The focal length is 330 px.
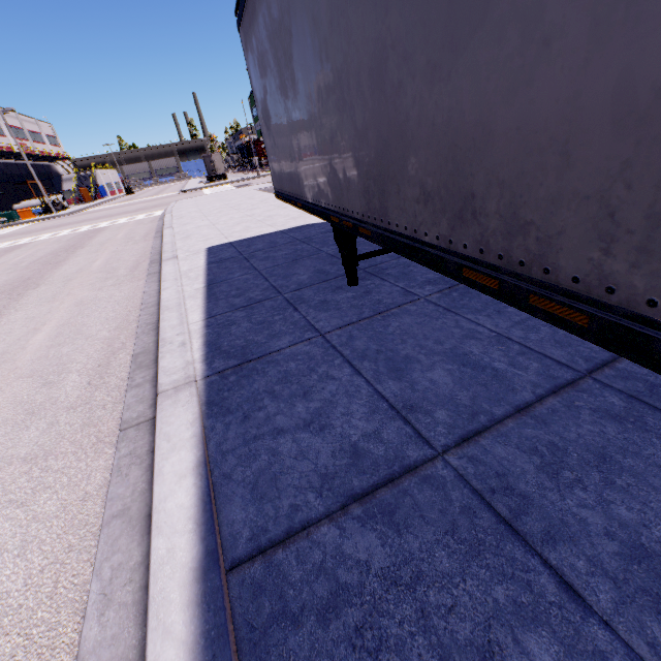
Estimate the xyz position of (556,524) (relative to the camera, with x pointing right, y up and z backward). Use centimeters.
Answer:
(102, -87, -149)

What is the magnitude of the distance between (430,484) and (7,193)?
66.3 m

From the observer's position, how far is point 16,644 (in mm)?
1647

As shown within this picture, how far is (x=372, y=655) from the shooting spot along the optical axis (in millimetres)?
1209

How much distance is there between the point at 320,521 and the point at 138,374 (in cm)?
287

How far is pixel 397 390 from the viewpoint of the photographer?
2.43m

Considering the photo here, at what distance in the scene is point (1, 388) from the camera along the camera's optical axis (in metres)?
3.99

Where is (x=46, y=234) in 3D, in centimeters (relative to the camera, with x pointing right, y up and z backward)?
(-1714, 578, -1998)

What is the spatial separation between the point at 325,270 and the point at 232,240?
4151 mm

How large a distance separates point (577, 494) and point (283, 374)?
207cm

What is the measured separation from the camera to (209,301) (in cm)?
472

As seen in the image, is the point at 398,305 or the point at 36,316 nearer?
the point at 398,305

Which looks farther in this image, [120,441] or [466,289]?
[466,289]

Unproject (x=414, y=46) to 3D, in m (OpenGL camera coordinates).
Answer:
(0.41, 1.40, -1.63)

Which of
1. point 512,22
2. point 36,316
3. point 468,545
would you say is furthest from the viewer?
point 36,316

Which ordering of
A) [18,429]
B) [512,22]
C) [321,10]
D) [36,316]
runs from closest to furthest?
[512,22] < [321,10] < [18,429] < [36,316]

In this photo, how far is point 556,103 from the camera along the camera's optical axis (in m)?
1.08

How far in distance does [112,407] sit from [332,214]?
117 inches

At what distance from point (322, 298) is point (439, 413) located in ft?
7.61

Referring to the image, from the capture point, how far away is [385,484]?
1.79m

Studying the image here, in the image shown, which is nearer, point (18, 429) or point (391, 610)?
point (391, 610)

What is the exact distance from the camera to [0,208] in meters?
43.2

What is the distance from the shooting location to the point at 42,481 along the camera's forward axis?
2.57 metres
